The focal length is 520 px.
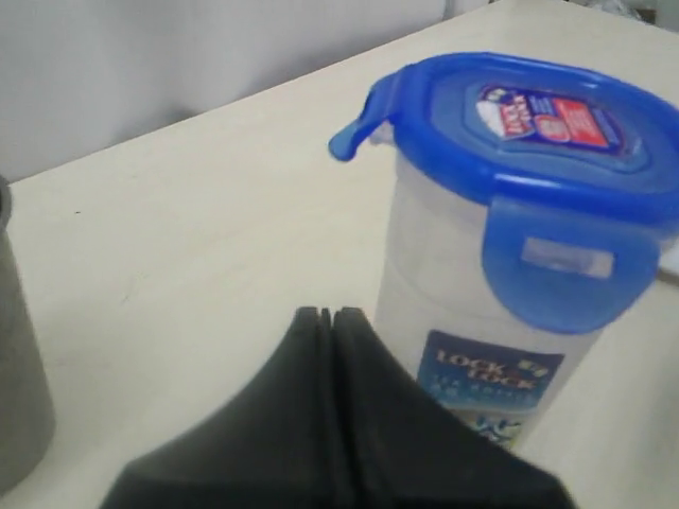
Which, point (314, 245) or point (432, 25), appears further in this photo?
point (432, 25)

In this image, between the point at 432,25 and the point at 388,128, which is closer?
the point at 388,128

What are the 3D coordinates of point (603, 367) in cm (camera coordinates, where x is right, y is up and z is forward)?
(14.9, -7.6, 29.5)

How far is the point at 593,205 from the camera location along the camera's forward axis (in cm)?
10.8

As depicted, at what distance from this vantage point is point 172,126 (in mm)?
459

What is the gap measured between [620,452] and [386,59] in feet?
1.587

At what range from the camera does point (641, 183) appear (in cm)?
11.5

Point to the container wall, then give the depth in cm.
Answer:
[446, 306], 14.7 cm

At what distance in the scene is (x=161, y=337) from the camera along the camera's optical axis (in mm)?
286

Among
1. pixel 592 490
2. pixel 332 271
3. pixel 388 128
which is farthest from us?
pixel 332 271

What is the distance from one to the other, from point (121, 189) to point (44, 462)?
207 millimetres

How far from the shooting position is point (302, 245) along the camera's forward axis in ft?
1.165

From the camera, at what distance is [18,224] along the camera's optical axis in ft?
1.143

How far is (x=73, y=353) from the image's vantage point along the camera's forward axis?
27.4 cm

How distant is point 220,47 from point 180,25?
0.047 metres

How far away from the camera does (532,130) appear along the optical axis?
130 mm

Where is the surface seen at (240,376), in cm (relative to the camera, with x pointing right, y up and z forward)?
(-5.0, -7.6, 27.1)

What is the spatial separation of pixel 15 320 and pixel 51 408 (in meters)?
0.075
